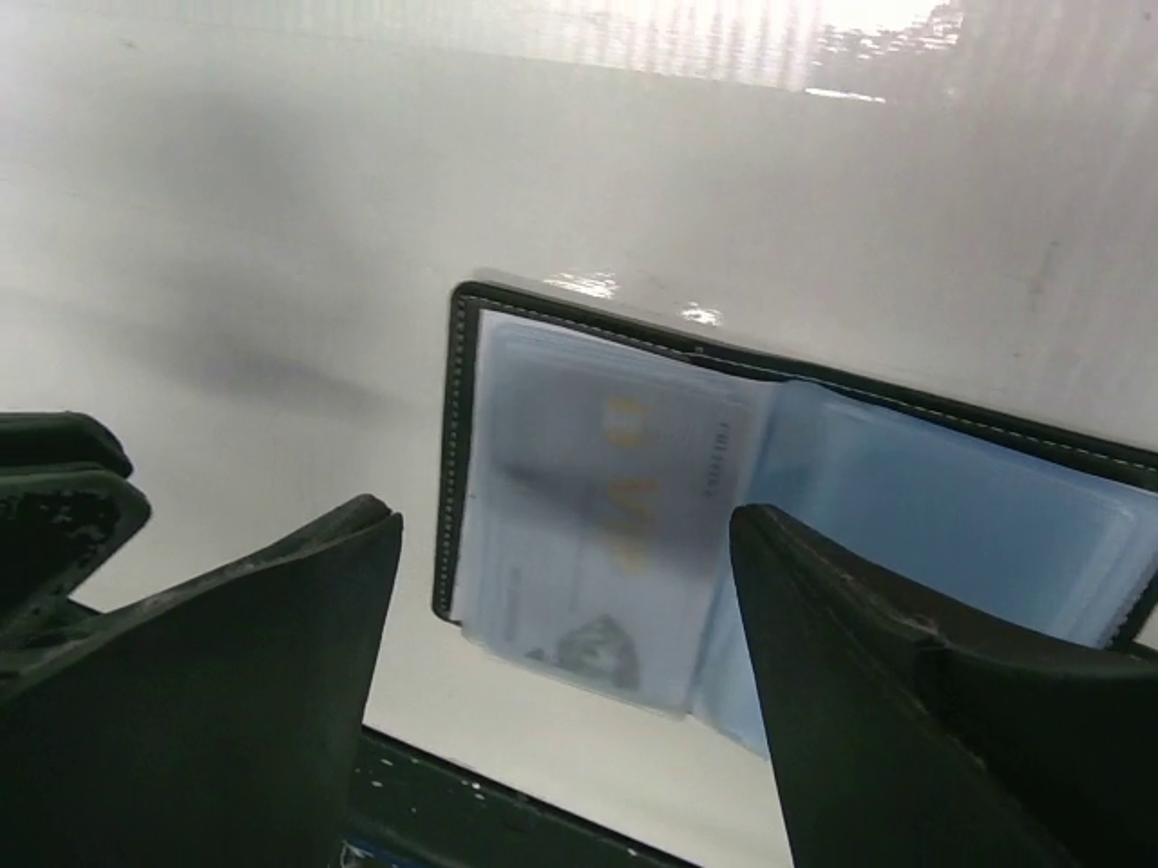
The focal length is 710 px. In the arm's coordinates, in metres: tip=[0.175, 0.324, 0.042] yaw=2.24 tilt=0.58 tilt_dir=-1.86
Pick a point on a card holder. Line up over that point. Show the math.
Card holder: pixel (608, 438)
Spot straight below the gripper: (597, 472)
Offset right in the picture ≈ 0.003 m
Offset up in the picture ≈ 0.009 m
Picture right, in the arm's axes = (cos(yaw), sin(yaw)) = (cos(2.24), sin(2.24)) = (-0.620, 0.784)
Picture up, in the arm's axes = (-sin(yaw), cos(yaw)) = (-0.784, -0.620)
Move = offset right × picture right + offset up × picture up = 0.003 × (-0.620, 0.784) + 0.009 × (-0.784, -0.620) = (-0.009, -0.003) m
New position = tip + move = (0.175, 0.324) + (-0.009, -0.003) = (0.166, 0.321) m
Length of the move = √((-0.009)² + (-0.003)²) = 0.009 m
Lined up already (within 0.02 m)? 0.009 < 0.02, so yes
